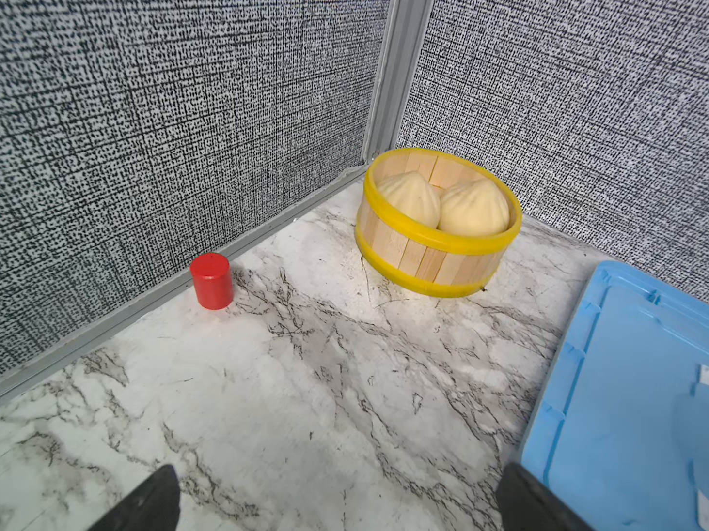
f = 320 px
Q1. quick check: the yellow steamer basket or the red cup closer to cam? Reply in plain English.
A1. In the comparison between the yellow steamer basket and the red cup, the closer to the camera is the red cup.

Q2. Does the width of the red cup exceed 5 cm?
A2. nope

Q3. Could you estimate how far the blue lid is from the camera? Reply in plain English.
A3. The estimated depth of the blue lid from the camera is 24.8 cm.

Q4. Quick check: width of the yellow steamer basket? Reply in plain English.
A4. The real-world width of the yellow steamer basket is close to 14.0 cm.

